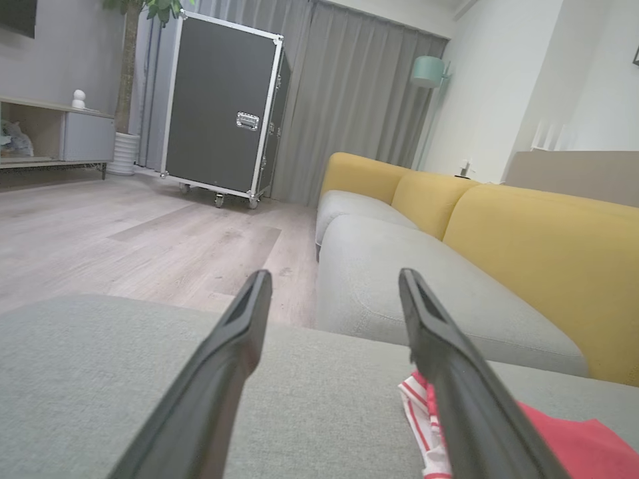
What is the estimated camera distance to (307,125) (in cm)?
355.1

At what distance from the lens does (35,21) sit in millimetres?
1975

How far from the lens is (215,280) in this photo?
1354mm

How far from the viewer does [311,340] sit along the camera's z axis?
41.4 cm

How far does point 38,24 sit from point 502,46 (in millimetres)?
3047

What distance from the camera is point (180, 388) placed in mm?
64

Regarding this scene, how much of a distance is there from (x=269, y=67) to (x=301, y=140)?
48.95 inches

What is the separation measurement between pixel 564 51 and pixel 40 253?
260.5 centimetres

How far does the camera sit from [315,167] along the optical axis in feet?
11.973

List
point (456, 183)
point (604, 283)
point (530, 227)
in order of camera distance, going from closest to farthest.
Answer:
1. point (604, 283)
2. point (530, 227)
3. point (456, 183)

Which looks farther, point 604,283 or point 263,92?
point 263,92

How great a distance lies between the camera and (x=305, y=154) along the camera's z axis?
3.617 metres

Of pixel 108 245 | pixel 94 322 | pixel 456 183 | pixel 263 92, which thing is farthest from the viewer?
pixel 263 92

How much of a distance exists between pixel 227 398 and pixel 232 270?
1.473m

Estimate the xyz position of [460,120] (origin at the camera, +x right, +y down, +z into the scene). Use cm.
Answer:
(113.3, -95.4, 258.3)

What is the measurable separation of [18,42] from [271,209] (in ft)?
6.552

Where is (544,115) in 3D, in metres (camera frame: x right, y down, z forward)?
(1.226, -0.681, 1.722)

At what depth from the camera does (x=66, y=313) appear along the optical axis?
0.365 m

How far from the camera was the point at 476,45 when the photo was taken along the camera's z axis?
2.613 meters

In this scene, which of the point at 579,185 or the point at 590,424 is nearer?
the point at 590,424

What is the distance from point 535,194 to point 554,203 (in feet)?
0.511

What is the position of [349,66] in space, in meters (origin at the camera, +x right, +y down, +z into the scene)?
(0.310, -1.800, 3.426)

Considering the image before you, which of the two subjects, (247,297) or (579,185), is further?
(579,185)
